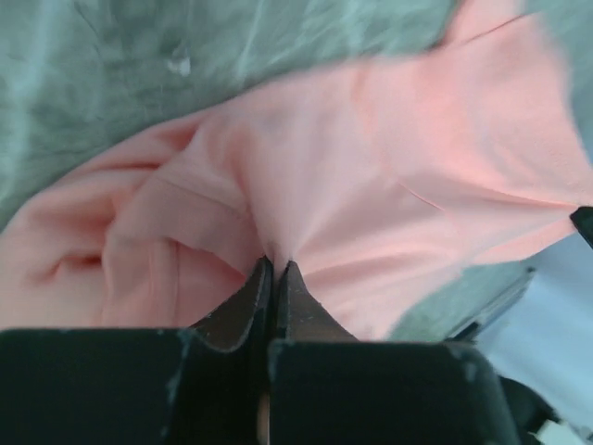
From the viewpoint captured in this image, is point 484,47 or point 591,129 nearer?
point 484,47

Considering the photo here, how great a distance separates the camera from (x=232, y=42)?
14.7cm

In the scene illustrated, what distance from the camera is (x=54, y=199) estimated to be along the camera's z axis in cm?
13.0

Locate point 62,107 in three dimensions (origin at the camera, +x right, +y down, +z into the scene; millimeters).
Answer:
(-80, -40, 123)

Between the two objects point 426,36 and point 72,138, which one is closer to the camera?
point 72,138

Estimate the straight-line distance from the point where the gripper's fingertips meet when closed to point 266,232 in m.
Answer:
0.021

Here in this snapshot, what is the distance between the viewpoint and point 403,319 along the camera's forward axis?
1.324 feet

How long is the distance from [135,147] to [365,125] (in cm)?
12.6

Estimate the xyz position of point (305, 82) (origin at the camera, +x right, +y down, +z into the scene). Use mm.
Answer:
(5, -69, 176)

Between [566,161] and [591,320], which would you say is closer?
[566,161]

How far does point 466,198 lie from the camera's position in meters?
0.258

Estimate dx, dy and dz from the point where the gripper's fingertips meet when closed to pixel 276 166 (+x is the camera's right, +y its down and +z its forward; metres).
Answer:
(-0.003, -0.045, 0.020)

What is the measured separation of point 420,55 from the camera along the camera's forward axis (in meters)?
0.217

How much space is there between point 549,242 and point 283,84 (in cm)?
25.5

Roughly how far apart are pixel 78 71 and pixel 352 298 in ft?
0.576

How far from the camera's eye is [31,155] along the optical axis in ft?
0.407

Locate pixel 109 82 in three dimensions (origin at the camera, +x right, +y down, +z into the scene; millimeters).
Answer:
(-66, -50, 128)

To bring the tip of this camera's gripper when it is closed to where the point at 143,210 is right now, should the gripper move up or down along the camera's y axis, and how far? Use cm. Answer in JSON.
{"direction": "up", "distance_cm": 2.3}

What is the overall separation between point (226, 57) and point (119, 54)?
41 millimetres

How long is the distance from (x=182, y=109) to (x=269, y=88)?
0.135ft

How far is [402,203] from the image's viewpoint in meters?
0.229

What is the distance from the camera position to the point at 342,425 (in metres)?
0.029

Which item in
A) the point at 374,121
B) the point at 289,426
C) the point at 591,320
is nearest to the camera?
the point at 289,426

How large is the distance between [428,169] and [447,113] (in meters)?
0.040

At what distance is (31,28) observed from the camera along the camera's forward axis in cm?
10.9

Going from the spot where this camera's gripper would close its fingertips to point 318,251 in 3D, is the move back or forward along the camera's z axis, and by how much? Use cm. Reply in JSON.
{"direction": "forward", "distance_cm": 4.3}

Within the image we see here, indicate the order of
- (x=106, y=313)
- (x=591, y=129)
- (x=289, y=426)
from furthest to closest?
(x=591, y=129), (x=106, y=313), (x=289, y=426)
